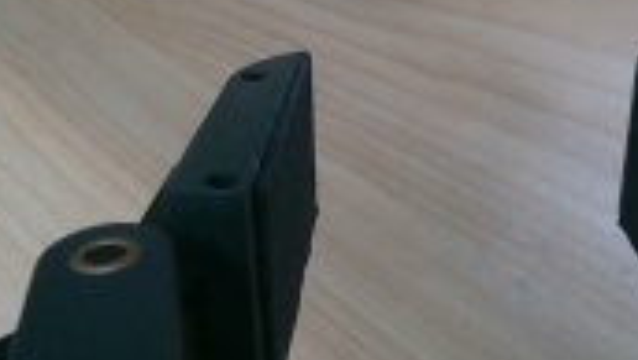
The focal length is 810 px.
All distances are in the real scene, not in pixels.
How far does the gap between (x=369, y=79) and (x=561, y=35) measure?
0.051 meters

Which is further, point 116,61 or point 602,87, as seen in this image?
point 116,61

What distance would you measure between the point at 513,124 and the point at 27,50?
0.446ft

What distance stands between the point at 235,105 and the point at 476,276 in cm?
10.5

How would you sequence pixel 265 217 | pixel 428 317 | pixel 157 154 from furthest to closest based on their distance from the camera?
pixel 157 154 > pixel 428 317 > pixel 265 217

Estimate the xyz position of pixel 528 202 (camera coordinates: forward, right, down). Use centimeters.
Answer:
(18.8, 5.0, 0.5)

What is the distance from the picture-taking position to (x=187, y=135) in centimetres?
21.1

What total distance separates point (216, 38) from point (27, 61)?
54mm

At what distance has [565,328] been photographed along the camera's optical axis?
0.176m

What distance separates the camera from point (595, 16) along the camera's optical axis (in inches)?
7.93

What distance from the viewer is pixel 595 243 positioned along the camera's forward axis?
0.181m

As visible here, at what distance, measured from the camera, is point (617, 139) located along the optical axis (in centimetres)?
18.9

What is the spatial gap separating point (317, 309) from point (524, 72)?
0.078 meters

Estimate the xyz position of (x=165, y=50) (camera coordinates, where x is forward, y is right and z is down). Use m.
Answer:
(0.223, -0.041, -0.036)

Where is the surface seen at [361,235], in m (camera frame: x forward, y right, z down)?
(0.193, 0.011, 0.013)

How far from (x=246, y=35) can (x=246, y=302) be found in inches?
5.92

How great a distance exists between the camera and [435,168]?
7.68 inches

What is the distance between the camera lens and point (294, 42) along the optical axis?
21.6cm

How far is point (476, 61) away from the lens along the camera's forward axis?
0.667 ft

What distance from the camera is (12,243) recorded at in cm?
21.0

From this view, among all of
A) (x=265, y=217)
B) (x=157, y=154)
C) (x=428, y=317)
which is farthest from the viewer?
(x=157, y=154)

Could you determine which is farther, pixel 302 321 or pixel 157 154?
pixel 157 154

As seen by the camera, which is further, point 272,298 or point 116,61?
point 116,61
